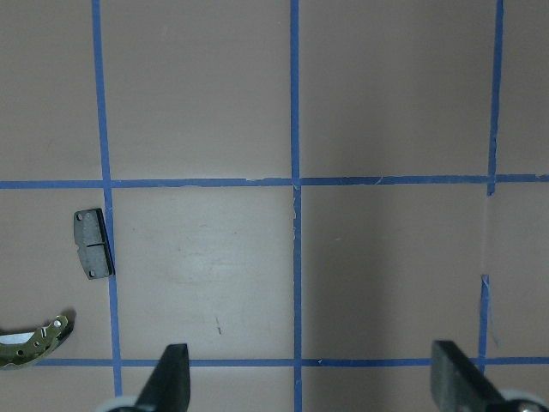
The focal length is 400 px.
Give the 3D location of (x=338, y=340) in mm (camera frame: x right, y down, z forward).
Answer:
(81, 173, 520)

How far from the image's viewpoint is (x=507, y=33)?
18.66 inches

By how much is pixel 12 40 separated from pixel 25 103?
7.6 cm

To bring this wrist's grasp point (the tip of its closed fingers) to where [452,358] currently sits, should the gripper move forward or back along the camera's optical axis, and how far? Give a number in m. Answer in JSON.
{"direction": "back", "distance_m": 0.031}

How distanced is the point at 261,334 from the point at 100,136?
32.4 cm

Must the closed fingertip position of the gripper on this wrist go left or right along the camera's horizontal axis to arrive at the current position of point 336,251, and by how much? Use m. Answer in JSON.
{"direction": "right", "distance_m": 0.064}

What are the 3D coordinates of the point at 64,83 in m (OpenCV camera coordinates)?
(-0.261, -0.153, 0.490)

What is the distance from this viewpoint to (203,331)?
20.57 inches

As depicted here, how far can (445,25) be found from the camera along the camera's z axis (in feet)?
1.555

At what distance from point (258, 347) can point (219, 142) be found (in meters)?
0.270

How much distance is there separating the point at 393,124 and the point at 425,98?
4.9 centimetres

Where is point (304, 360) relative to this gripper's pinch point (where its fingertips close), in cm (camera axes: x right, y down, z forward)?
(2.5, 14.5, 36.4)

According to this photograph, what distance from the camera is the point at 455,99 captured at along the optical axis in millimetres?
484

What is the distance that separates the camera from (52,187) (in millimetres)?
505

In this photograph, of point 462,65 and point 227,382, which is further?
point 227,382

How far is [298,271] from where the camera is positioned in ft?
1.677

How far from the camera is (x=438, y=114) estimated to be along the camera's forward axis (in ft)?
1.595

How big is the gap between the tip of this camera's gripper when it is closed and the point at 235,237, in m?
0.354

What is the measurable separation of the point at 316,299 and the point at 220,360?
15.1 centimetres

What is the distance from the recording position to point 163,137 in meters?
0.495

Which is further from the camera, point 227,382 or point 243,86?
point 227,382

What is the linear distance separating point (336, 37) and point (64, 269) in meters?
0.451

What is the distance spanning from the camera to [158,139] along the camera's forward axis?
1.626 feet

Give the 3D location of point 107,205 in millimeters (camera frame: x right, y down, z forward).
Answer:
(-215, -3, 506)
